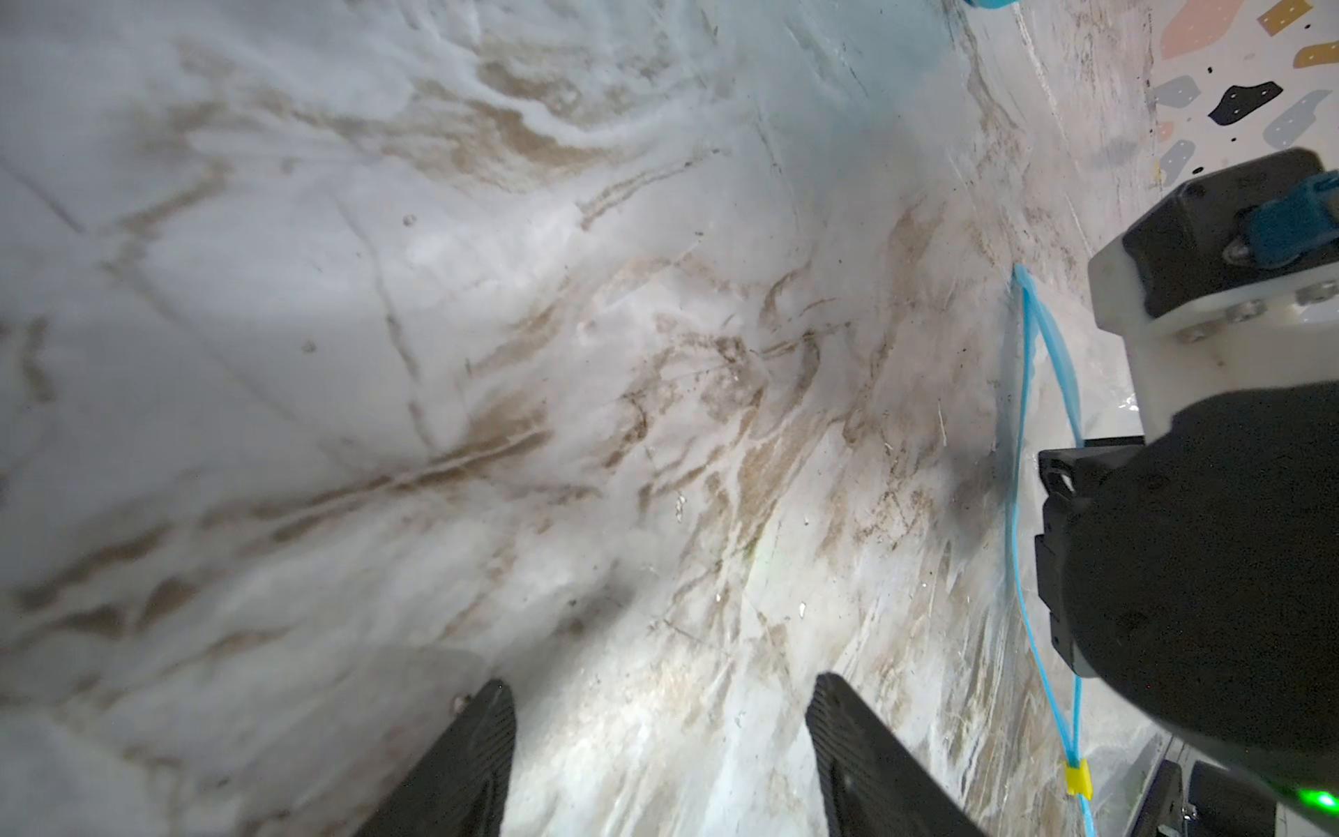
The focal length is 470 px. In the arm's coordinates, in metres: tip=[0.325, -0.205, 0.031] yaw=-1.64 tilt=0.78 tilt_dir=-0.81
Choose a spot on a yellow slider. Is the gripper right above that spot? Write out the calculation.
Yellow slider: at (1078, 778)
Going straight down, the gripper lands at: (605, 676)
Offset right in the picture ≈ 0.315 m
Offset up in the picture ≈ -0.121 m
Picture right, in the arm's axes = (cos(yaw), sin(yaw)) = (cos(-1.64), sin(-1.64)) = (-0.069, -0.998)
Picture up, in the arm's axes = (-sin(yaw), cos(yaw)) = (0.998, -0.069)
Move = offset right × picture right + offset up × picture up = 0.315 × (-0.069, -0.998) + (-0.121) × (0.998, -0.069) = (-0.142, -0.306) m
Goal = tip + move = (0.325, -0.205) + (-0.142, -0.306) = (0.183, -0.511) m
Length of the move = √((-0.142)² + (-0.306)²) = 0.337 m
Lined up (within 0.02 m)? 0.337 ≥ 0.02, so no
